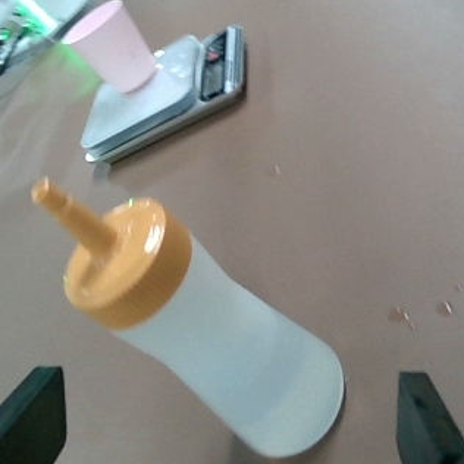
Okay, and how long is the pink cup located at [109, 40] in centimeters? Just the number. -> 10.4
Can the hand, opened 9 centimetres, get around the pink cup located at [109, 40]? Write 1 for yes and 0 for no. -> 1
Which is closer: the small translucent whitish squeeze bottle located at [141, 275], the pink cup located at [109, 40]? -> small translucent whitish squeeze bottle
